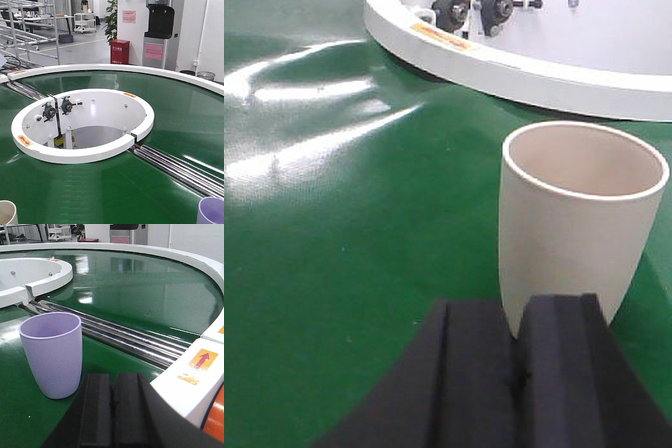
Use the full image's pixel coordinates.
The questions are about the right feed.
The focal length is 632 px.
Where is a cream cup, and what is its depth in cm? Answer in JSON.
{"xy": [581, 218], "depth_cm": 26.3}
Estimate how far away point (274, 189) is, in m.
0.42
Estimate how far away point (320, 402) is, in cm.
27.7
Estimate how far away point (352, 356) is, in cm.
30.2
